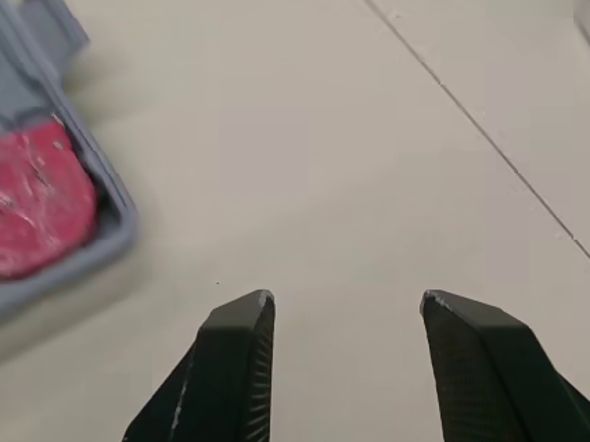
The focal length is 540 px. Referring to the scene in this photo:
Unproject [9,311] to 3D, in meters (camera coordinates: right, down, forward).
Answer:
(-0.100, 0.032, 0.188)

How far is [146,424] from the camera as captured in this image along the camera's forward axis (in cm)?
6.3

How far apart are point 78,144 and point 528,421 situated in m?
0.198

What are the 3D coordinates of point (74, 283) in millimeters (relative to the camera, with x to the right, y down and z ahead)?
(-82, 23, 201)

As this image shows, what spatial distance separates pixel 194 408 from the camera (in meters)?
0.063

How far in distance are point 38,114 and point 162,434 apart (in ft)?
0.676

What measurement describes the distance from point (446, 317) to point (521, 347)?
17 millimetres

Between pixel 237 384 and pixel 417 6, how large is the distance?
1.055 feet

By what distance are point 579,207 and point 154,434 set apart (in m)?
0.280

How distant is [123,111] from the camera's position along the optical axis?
0.246 m

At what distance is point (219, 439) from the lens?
0.193 ft

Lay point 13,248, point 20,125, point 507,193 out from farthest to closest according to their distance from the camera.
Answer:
1. point 507,193
2. point 20,125
3. point 13,248

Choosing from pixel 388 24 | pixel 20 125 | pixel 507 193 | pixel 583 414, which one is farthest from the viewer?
pixel 388 24

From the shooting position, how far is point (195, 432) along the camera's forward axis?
0.060 m

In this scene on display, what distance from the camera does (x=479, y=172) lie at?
0.922 feet

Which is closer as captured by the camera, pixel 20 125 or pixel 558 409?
pixel 558 409

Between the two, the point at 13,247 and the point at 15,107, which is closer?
the point at 13,247

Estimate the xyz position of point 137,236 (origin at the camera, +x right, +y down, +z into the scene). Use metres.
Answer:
(-0.062, 0.007, 0.217)

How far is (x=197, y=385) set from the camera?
66 mm

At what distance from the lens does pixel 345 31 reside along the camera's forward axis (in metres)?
0.313

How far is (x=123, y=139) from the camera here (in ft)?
0.783

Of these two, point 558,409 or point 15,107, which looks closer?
point 558,409
